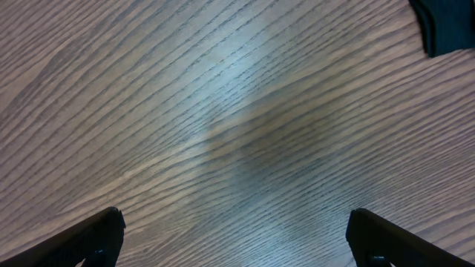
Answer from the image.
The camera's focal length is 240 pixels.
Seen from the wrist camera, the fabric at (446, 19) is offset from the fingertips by 15.0 cm right.
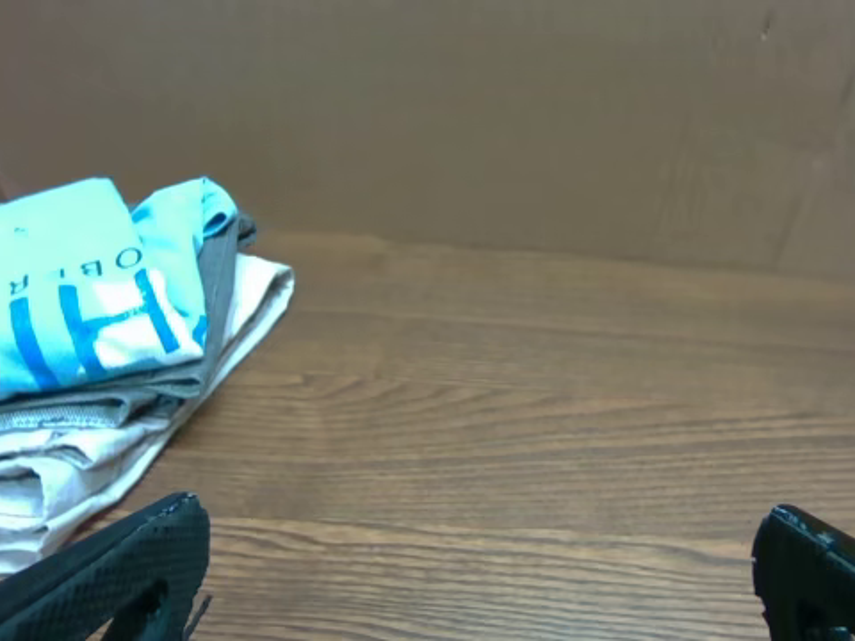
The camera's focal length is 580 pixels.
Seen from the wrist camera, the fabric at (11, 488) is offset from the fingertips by 21.2 cm left.
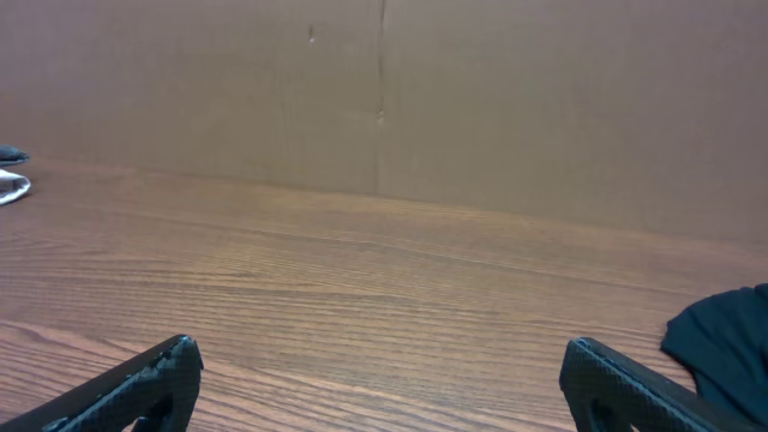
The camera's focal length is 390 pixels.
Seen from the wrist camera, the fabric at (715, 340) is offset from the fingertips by 31.5 cm right.
